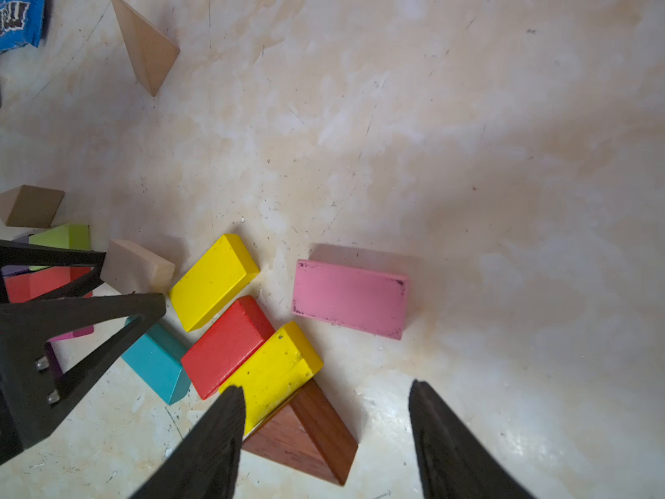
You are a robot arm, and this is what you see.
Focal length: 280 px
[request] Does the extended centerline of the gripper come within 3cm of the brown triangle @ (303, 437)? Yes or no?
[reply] No.
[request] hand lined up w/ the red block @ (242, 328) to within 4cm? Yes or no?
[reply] No.
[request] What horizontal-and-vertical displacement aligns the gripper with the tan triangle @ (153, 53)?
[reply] 12.8cm left and 11.1cm up.
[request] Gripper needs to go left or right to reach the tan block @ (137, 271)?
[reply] Left.
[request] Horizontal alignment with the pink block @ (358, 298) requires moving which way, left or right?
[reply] Right.
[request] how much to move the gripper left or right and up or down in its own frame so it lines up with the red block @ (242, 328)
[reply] 5.2cm left and 3.3cm down.
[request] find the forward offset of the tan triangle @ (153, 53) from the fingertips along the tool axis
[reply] 17.8cm.
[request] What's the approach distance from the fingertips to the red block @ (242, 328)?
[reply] 6.8cm.
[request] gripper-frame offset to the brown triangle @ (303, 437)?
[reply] 1.1cm left, 5.5cm down and 2.0cm forward.
